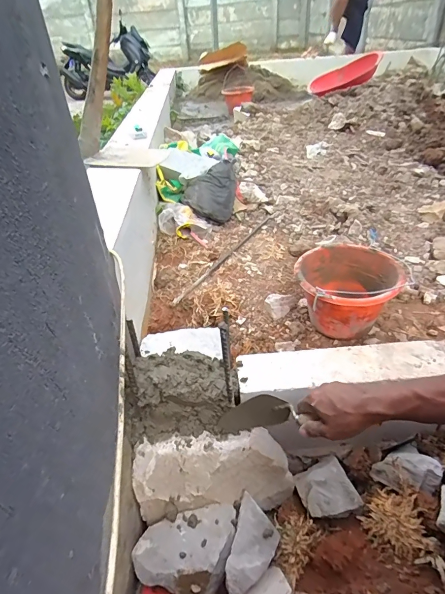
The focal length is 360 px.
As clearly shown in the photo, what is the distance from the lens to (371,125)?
5.873 ft

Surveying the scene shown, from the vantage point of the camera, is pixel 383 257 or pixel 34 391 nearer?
pixel 34 391

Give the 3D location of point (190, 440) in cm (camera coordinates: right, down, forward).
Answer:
(-5.9, 26.6, 67.7)

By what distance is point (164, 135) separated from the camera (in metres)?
1.938

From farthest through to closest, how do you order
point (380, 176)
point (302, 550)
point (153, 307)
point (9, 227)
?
point (380, 176), point (153, 307), point (302, 550), point (9, 227)

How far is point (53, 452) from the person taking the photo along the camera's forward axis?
0.374 m

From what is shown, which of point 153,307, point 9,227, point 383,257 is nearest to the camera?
point 9,227

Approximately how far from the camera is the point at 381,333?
92.7cm

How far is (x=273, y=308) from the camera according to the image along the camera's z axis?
1001mm

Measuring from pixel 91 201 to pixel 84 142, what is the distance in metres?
0.670

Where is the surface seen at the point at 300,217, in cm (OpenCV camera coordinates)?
(27.4, -27.7, 127.8)

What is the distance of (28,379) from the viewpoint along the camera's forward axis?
0.339 m

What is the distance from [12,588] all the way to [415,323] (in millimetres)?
945

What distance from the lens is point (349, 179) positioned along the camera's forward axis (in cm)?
143.7

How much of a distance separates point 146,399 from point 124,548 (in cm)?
23.7

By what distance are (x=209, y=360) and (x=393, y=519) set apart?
1.375ft

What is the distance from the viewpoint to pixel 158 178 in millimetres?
1415

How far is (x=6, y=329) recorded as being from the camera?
0.310 metres

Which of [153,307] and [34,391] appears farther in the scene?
[153,307]

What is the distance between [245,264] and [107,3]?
75.1cm

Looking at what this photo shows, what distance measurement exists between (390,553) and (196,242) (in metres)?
0.998

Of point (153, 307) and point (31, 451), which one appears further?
point (153, 307)

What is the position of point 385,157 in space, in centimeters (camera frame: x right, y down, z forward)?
(72.7, -62.3, 162.8)
